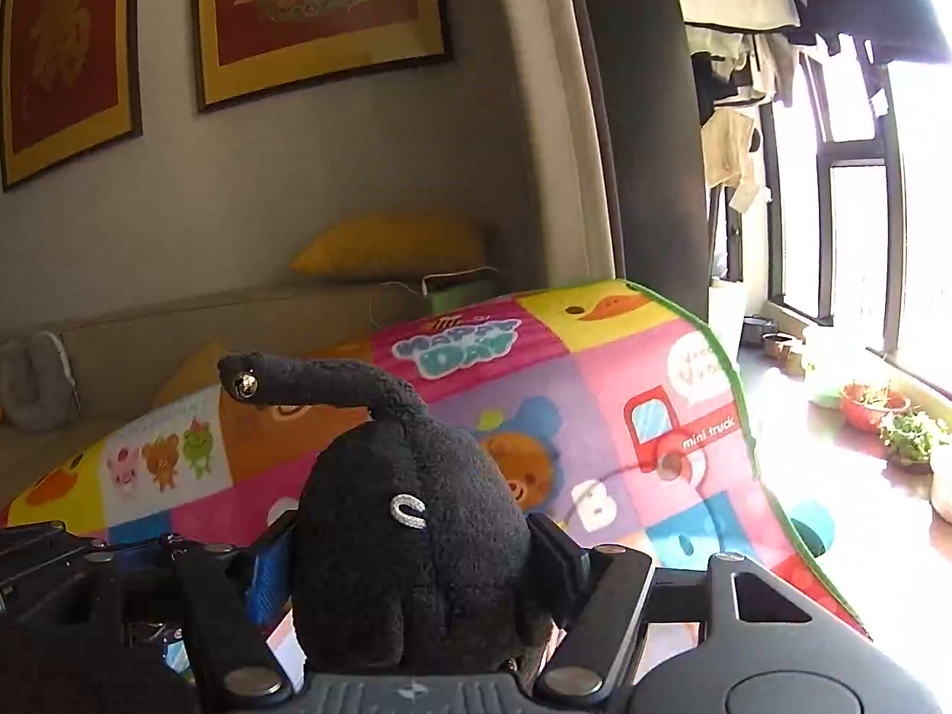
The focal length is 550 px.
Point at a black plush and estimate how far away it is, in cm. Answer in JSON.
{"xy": [439, 597], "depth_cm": 9.7}
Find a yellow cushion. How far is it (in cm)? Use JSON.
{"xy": [398, 245], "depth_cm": 105.8}
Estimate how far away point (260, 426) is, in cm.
58.3
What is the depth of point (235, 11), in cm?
115.1
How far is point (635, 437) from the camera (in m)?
0.48
